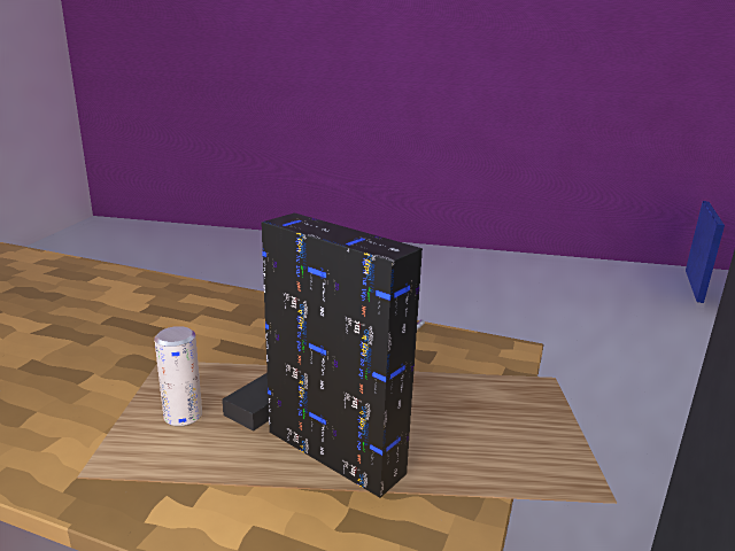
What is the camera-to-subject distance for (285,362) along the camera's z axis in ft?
2.479

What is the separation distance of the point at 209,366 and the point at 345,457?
0.348m

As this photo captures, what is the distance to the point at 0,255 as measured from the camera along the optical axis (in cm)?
142.6

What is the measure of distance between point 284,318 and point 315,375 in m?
0.080

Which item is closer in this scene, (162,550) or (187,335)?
(162,550)

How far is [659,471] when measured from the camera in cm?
205.7

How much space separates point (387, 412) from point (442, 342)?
0.431m

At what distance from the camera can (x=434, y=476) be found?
75.1 centimetres

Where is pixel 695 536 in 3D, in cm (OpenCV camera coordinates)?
(49.2, 39.2, 89.1)

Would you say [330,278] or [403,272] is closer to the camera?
[403,272]

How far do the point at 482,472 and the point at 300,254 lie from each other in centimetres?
36.6

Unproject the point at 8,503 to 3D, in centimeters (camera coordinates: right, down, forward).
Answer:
(-41.7, 26.5, 69.0)

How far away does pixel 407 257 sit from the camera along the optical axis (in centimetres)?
61.9

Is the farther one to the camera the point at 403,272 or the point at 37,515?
the point at 37,515

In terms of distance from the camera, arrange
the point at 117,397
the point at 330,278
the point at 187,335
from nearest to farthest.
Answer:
the point at 330,278, the point at 187,335, the point at 117,397

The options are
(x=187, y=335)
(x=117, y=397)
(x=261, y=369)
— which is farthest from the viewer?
(x=261, y=369)

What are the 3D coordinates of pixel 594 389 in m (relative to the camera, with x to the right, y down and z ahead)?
(0.966, 0.487, 2.528)

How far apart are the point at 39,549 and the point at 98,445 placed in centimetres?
118.0

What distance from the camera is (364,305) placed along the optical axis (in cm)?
64.0

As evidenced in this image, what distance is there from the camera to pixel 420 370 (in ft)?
3.262

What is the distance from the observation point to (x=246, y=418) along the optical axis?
0.825 metres

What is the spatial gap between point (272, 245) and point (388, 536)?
1.174ft

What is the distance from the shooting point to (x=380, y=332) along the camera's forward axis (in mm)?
636
